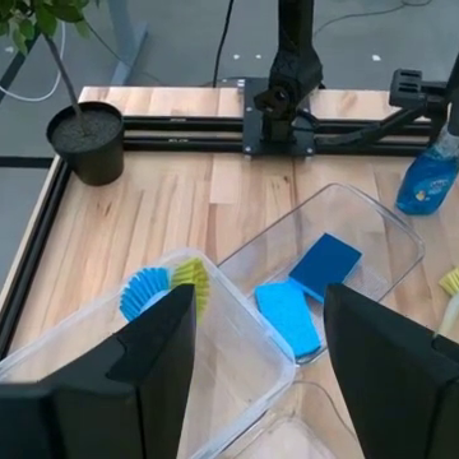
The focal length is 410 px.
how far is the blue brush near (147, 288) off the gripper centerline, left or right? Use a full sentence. The left/right gap between the gripper fingers and the blue brush near (147, 288) measures 88 mm left.
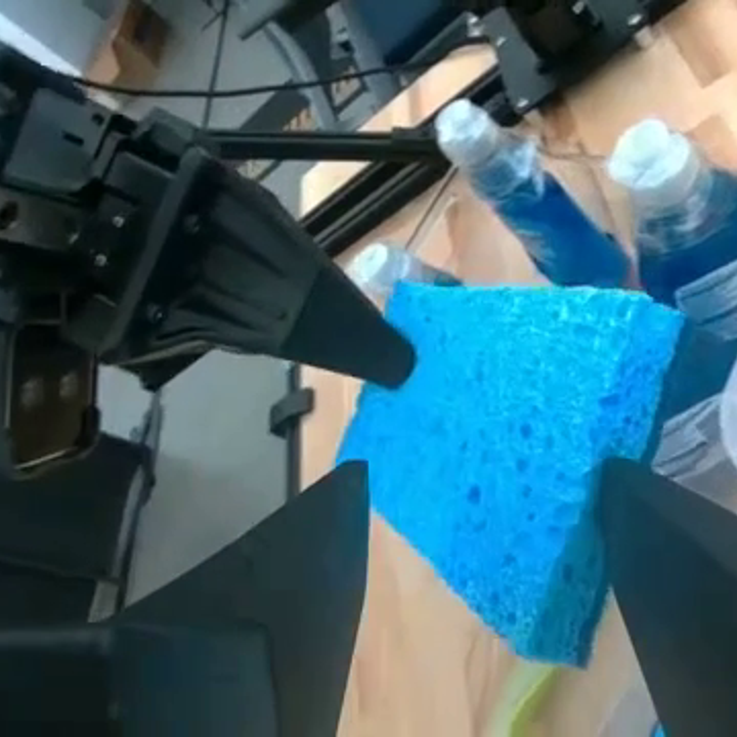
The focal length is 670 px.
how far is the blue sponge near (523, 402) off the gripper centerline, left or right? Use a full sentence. The left/right gap between the gripper fingers and the blue sponge near (523, 402) measures 10 mm right.
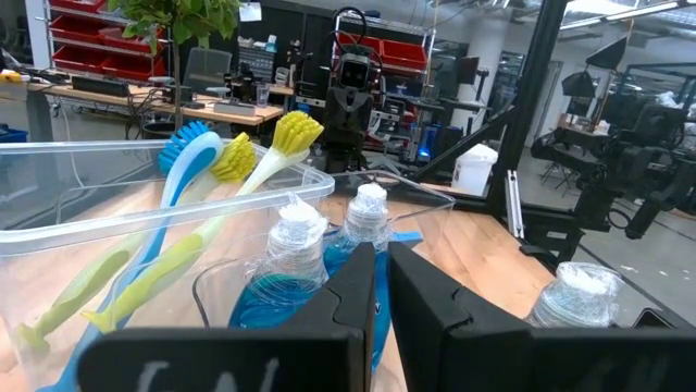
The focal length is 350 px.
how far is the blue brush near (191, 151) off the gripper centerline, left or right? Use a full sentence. The left/right gap between the gripper fingers and the blue brush near (191, 151) measures 168 mm left.
